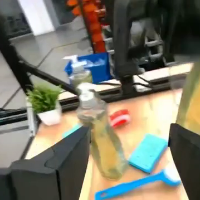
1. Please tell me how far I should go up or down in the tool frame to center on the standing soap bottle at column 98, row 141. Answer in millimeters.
down 160 mm
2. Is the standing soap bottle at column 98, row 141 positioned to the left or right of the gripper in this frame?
left
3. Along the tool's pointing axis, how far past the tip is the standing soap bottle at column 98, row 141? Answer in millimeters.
230 mm
